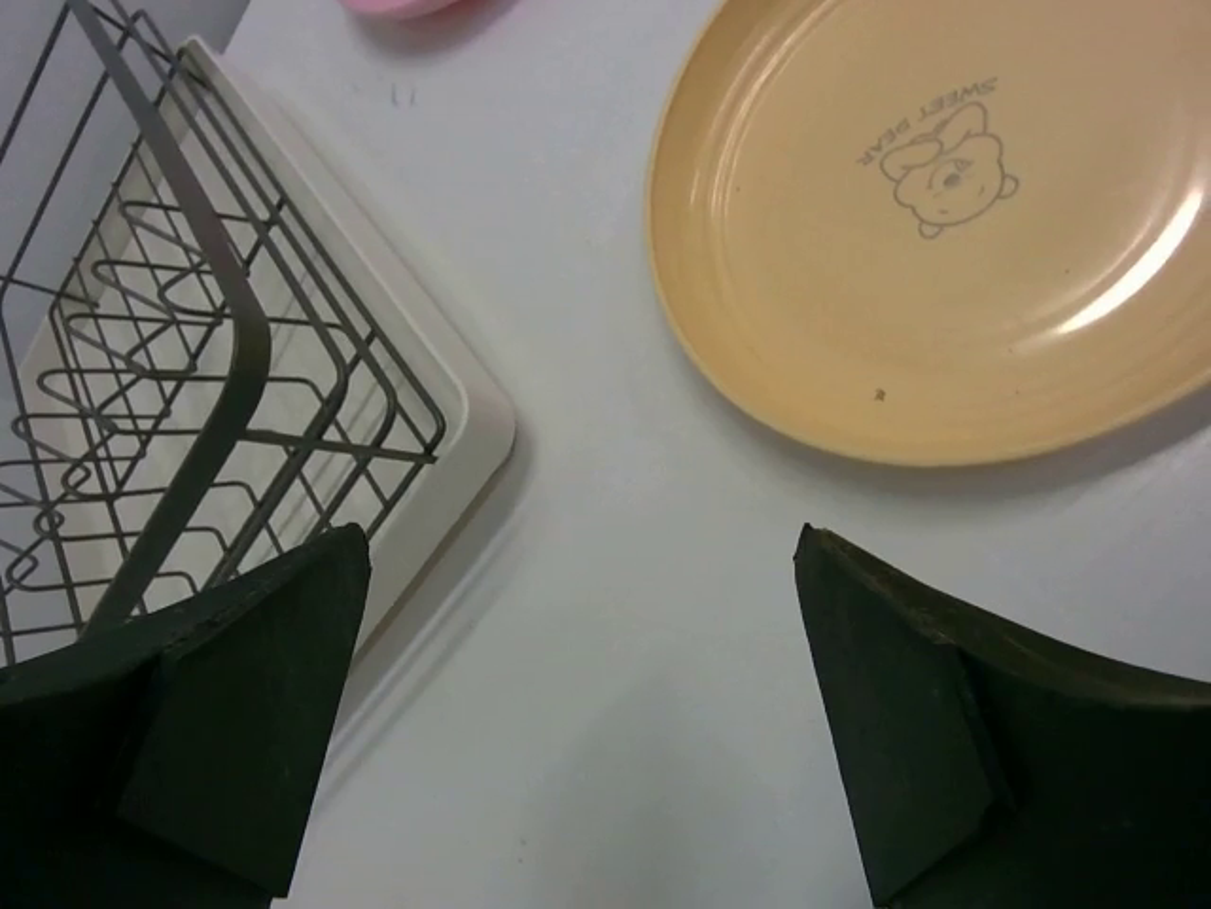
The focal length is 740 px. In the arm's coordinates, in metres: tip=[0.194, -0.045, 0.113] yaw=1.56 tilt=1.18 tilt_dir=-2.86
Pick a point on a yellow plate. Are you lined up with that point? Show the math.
Yellow plate: at (928, 249)
Where the gripper would land if lowered straight down: (783, 570)
Offset right in the image ≈ 0.054 m
Offset up in the image ≈ 0.095 m
Image right, in the arm's axes = (cos(yaw), sin(yaw)) = (cos(1.56), sin(1.56)) = (0.011, 1.000)
Image up, in the arm's axes = (-sin(yaw), cos(yaw)) = (-1.000, 0.011)
Move = offset right × image right + offset up × image up = 0.054 × (0.011, 1.000) + 0.095 × (-1.000, 0.011) = (-0.094, 0.055) m
Goal = tip + move = (0.194, -0.045) + (-0.094, 0.055) = (0.100, 0.010) m
Distance to move = √((-0.094)² + 0.055²) = 0.109 m
Lined up (within 0.02 m)? 0.109 ≥ 0.02, so no
